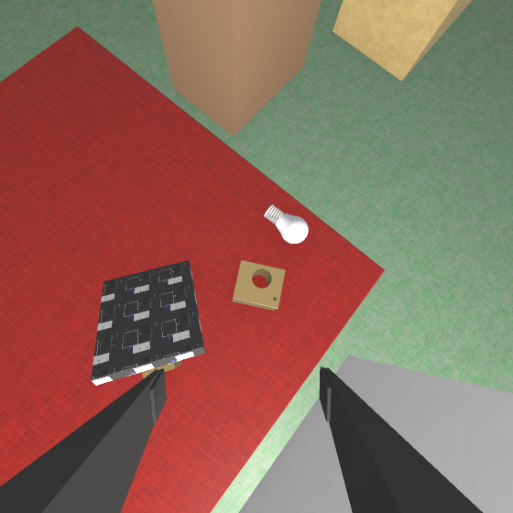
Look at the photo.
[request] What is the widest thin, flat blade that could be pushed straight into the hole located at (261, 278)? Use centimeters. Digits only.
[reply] 3
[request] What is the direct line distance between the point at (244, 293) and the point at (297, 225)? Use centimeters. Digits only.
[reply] 14
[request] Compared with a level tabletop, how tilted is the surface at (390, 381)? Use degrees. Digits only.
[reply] 90
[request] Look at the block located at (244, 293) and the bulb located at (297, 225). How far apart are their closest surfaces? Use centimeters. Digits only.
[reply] 5
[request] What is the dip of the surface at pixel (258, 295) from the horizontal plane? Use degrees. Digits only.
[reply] 0
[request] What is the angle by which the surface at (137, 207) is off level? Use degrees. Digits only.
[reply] 0
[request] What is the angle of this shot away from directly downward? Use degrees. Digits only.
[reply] 14
